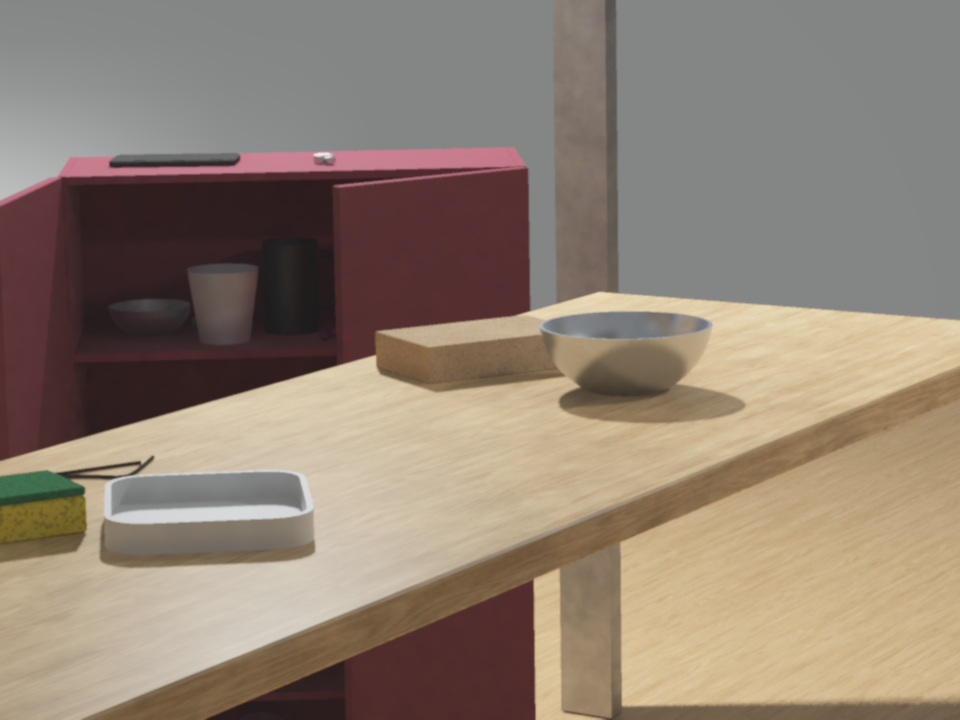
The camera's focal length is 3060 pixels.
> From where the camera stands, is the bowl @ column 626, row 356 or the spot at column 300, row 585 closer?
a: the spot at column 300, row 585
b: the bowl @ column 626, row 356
a: the spot at column 300, row 585
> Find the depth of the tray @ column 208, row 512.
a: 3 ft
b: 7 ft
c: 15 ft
b: 7 ft
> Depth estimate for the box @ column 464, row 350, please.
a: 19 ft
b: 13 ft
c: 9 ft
c: 9 ft
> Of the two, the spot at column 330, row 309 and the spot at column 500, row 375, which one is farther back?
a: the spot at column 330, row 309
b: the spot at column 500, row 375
a: the spot at column 330, row 309
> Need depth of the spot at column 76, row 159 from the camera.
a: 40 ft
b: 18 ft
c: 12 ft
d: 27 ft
c: 12 ft
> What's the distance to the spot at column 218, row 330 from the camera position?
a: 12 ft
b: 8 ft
a: 12 ft
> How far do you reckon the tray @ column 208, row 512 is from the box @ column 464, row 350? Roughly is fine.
2 ft
